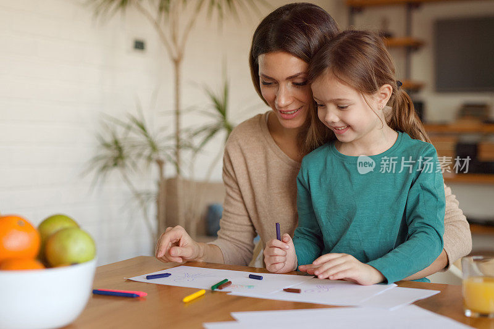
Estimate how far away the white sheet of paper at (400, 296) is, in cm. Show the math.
Opposite edges: (361, 306), (427, 289)
Real size ≈ 12.4 cm
Apparent size = √((427 - 361)² + (306 - 289)²) = 68 px
Focal length ≈ 530 px
Distance = focal length · real size / apparent size = 530 · 12.4 / 68 = 96.6 cm
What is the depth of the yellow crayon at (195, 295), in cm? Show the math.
Opposite edges: (182, 301), (205, 290)
Real size ≈ 4.7 cm
Apparent size = √((205 - 182)² + (301 - 290)²) = 25 px
Distance = focal length · real size / apparent size = 530 · 4.7 / 25 = 99.6 cm
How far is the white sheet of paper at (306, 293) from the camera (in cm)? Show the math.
Opposite edges: (230, 294), (394, 285)
Real size ≈ 30.7 cm
Apparent size = √((394 - 230)² + (294 - 285)²) = 164 px
Distance = focal length · real size / apparent size = 530 · 30.7 / 164 = 99.2 cm
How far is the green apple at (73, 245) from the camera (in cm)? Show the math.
Opposite edges: (44, 247), (96, 247)
Real size ≈ 7.6 cm
Apparent size = 96 - 44 = 52 px
Distance = focal length · real size / apparent size = 530 · 7.6 / 52 = 77.5 cm
